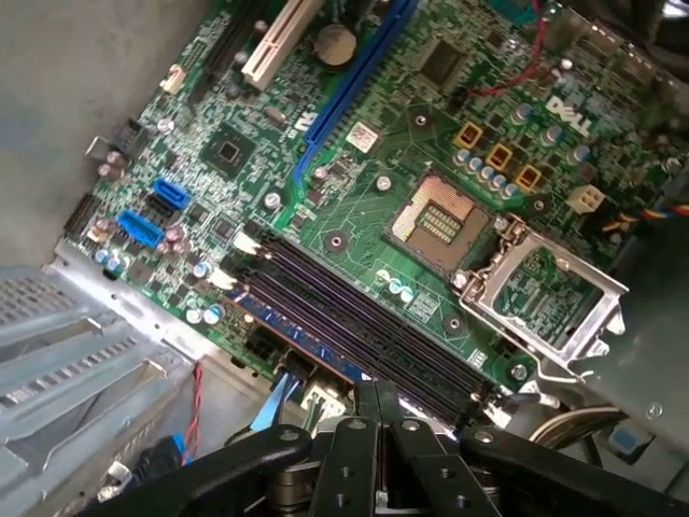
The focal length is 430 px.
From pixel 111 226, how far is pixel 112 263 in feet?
0.063

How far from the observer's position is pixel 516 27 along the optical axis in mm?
216

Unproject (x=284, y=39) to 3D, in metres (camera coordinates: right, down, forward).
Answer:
(-0.029, -0.106, 0.201)

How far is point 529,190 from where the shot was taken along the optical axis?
21.3cm

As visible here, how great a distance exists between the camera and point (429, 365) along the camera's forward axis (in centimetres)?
22.2

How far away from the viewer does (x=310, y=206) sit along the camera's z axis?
0.723 feet

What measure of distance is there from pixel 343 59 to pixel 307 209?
0.076 meters

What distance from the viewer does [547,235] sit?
0.728 ft

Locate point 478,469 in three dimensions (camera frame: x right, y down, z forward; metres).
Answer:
(0.033, 0.050, 0.103)

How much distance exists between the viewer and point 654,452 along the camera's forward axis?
23.9 cm

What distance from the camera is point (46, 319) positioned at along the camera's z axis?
18.8 cm

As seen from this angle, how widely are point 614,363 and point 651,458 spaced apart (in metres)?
0.097

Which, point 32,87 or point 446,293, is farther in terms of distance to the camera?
point 446,293

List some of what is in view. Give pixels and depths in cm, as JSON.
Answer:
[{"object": "ram", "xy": [313, 346], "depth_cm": 19.6}, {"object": "open silver CPU socket", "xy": [443, 221], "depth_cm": 22.1}]

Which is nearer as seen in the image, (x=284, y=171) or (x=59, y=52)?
(x=59, y=52)

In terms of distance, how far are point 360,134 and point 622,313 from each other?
15.7cm

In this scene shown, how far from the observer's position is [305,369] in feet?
0.673
